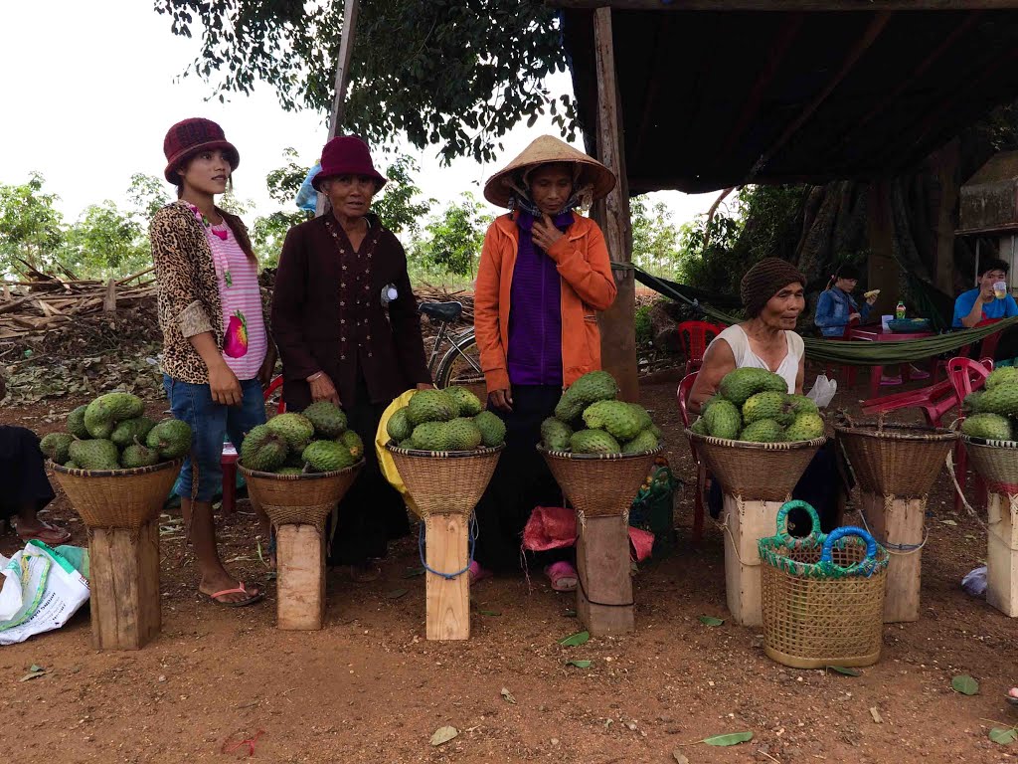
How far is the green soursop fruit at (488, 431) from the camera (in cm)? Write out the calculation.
Opposite edges: (485, 410), (497, 446)
True span ≈ 14.7 cm
Span in the image = sqrt((497 - 485)^2 + (446 - 410)^2) = 38 px
Focal length ≈ 740 px
Depth = focal length * true span / span in the image = 740 * 14.7 / 38 = 286.3 cm
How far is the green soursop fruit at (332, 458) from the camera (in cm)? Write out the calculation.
Opposite edges: (301, 458), (356, 458)
True span ≈ 20.8 cm
Span in the image = 356 - 301 = 55 px
Depth = focal length * true span / span in the image = 740 * 20.8 / 55 = 279.9 cm
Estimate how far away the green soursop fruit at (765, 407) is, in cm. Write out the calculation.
Opposite edges: (741, 408), (787, 406)
True span ≈ 17.5 cm
Span in the image = sqrt((787 - 741)^2 + (408 - 406)^2) = 46 px
Depth = focal length * true span / span in the image = 740 * 17.5 / 46 = 281.5 cm
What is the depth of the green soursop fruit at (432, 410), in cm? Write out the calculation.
Opposite edges: (406, 410), (458, 410)
True span ≈ 20.0 cm
Span in the image = 458 - 406 = 52 px
Depth = focal length * true span / span in the image = 740 * 20.0 / 52 = 284.6 cm
